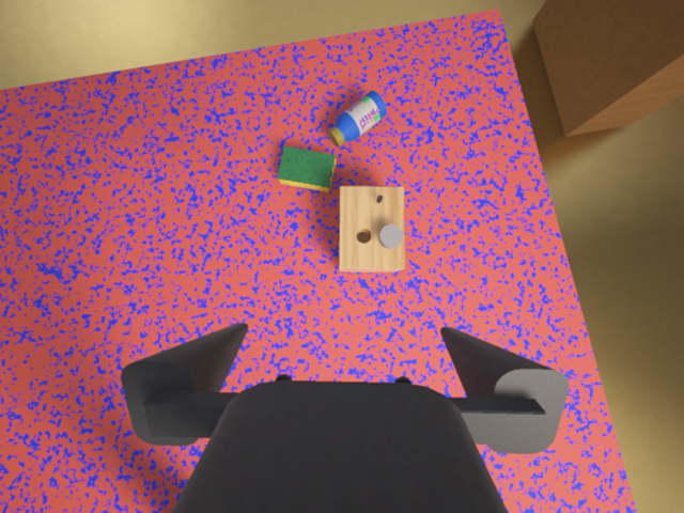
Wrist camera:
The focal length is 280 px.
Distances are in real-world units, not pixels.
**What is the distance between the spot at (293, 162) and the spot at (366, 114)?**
14.0 cm

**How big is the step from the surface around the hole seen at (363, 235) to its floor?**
2.4 cm

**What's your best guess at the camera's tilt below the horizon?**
83°

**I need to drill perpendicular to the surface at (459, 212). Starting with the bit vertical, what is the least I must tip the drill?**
0°

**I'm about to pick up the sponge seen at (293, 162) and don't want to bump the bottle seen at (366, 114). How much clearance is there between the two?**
1.8 cm

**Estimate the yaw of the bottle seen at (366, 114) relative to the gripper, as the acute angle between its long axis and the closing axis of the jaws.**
41°

